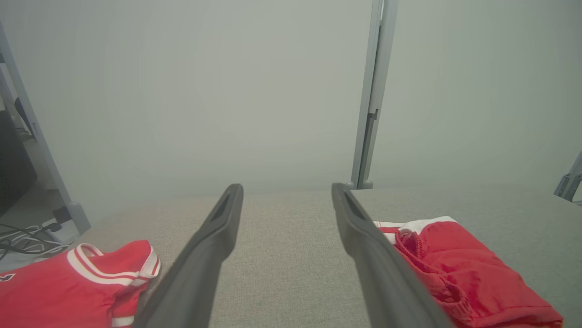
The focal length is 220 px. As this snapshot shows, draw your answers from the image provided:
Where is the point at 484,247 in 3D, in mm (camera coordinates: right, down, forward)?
(271, 102, 302)

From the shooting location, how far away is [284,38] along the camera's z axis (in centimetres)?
61.4

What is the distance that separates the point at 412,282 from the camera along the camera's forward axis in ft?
0.19

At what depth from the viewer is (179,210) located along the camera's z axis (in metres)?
0.46

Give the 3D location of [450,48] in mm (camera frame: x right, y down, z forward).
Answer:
(495, -390, 673)

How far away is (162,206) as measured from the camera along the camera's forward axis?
481 mm

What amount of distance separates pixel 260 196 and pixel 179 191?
0.41 metres

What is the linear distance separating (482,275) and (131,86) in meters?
0.84

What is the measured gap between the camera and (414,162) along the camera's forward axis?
2.748ft

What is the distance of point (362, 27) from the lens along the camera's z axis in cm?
62.4

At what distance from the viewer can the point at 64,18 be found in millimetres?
518

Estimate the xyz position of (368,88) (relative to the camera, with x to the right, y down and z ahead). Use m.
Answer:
(0.247, -0.273, 0.703)

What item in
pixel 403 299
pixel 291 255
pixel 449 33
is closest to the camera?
pixel 403 299

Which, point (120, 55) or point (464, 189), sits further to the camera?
point (120, 55)

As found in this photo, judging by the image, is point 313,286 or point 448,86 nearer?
point 313,286

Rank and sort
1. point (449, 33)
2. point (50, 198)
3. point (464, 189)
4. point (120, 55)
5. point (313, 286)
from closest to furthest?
point (313, 286)
point (464, 189)
point (120, 55)
point (449, 33)
point (50, 198)

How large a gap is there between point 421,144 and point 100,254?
921 millimetres

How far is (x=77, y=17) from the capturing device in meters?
0.52

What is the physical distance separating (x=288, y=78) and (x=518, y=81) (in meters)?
0.80

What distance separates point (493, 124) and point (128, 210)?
1.18m

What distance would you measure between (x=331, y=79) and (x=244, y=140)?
0.33m

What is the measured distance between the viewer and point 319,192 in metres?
0.52

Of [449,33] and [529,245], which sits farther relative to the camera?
[449,33]
